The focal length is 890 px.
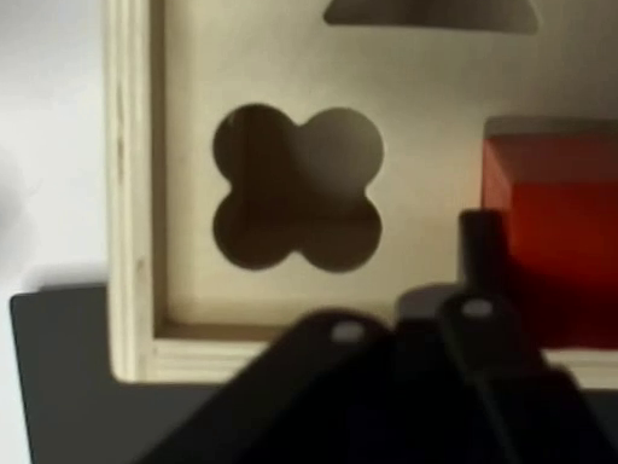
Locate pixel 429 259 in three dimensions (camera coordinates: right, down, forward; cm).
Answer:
(2.8, 0.6, 20.3)

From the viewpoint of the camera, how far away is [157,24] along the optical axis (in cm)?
19.2

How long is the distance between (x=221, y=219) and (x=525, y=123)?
0.073 metres

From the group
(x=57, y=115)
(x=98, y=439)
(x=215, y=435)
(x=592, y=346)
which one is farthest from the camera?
(x=98, y=439)

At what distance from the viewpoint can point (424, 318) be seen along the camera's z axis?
13.3cm

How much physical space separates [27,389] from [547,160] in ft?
0.839

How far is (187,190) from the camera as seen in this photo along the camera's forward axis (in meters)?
0.202

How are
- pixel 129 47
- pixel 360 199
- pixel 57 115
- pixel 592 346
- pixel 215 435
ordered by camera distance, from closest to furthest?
pixel 215 435
pixel 592 346
pixel 129 47
pixel 360 199
pixel 57 115

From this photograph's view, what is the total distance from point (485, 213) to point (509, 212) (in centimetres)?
1.6

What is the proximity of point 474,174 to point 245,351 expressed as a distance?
65mm

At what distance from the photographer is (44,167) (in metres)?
0.341

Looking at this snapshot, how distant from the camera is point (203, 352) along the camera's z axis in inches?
7.93

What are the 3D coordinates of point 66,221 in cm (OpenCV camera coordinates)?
(-9.0, -0.4, 34.6)

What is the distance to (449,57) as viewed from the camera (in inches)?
7.59

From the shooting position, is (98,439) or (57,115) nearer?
(57,115)

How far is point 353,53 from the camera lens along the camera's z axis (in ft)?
0.638

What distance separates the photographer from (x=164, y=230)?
7.97 inches

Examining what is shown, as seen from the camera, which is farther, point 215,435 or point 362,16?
point 362,16

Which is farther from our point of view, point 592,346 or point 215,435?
point 592,346

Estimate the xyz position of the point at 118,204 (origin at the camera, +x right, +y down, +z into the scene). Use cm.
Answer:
(-4.0, -0.6, 19.5)

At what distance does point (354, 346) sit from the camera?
11.7cm

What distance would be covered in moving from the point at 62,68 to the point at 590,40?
0.209 metres

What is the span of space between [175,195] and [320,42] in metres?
0.047
